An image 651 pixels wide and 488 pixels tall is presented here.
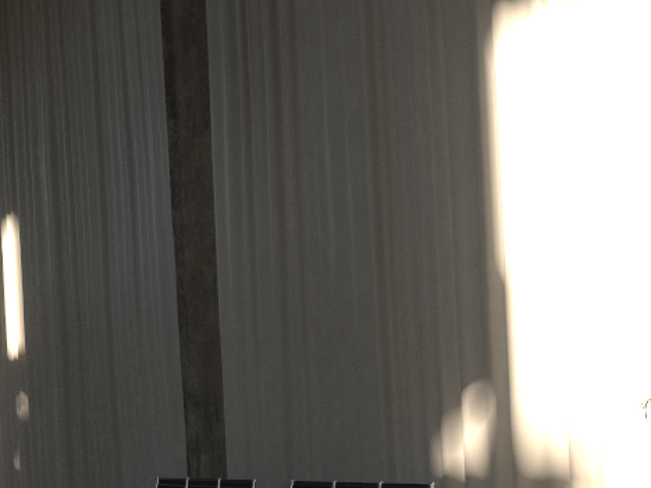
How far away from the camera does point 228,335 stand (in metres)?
12.7

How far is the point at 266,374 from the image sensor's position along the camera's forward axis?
12.0m

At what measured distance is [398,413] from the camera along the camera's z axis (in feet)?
34.2

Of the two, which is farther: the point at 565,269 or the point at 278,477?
the point at 278,477

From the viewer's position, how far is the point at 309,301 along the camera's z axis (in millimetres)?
11588

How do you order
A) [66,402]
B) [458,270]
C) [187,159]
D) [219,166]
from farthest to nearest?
[66,402]
[187,159]
[219,166]
[458,270]

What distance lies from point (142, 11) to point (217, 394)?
445cm

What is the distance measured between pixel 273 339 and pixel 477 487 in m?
3.13

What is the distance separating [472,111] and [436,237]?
3.33 feet

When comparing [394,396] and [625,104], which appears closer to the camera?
[625,104]

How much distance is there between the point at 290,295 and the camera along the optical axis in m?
11.9

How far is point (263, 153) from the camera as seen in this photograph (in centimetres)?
1227

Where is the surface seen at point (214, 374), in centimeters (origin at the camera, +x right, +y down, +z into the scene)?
(-120, 141, 1315)

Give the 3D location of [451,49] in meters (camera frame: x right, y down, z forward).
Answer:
(0.99, -1.52, 10.11)

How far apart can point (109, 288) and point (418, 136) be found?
226 inches

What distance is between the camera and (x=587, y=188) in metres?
8.97

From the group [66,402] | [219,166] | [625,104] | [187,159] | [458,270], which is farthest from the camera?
[66,402]

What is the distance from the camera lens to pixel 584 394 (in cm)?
884

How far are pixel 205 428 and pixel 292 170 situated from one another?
128 inches

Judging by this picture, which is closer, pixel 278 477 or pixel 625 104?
pixel 625 104

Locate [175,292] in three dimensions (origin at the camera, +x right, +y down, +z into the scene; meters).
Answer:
(-1.66, 0.54, 13.60)

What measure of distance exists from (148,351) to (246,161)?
9.30ft

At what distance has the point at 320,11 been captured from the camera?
11.6 m
